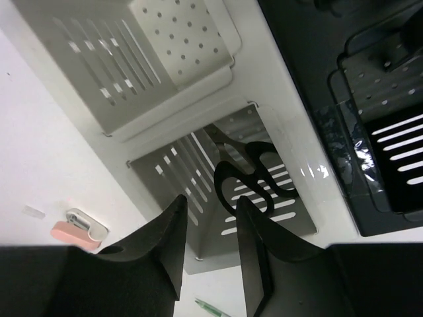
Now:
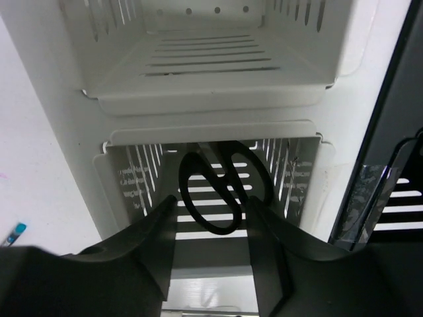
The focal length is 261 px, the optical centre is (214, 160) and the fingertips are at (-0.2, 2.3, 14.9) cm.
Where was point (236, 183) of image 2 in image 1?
[265, 176]
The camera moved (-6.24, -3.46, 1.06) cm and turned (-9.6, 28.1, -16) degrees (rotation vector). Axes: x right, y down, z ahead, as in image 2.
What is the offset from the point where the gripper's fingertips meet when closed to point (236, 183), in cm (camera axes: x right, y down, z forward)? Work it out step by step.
Match in image 1: (265, 176)
Lens distortion: small
With the camera's turn undone = (265, 176) rotated by (9.6, -28.1, 16) degrees = (135, 127)
Parallax in x = 135 - 236 = -101 px
Pixels from centre = 135 - 214 = -79 px
Depth = (focal length · move right - pixels from centre · move ahead) / parallax = (261 · (-6.24) - (-79) · 1.06) / (-101) = (-1628.64 - (-83.74)) / (-101) = -1544.9 / (-101) = 15.3 cm
Right of the camera = (x - centre x) · depth / focal length = (236 - 214) · 15.3 / 261 = 1.3 cm
Down from the camera = (y - centre y) · depth / focal length = (183 - 160) · 15.3 / 261 = 1.3 cm
From the fingertips = (right, down, depth) - fingertips = (1.3, 1.3, 15.3) - (-0.2, 2.3, 14.9) = (1.5, -1.0, 0.4) cm
Would the fingertips close on that exact spot? maybe
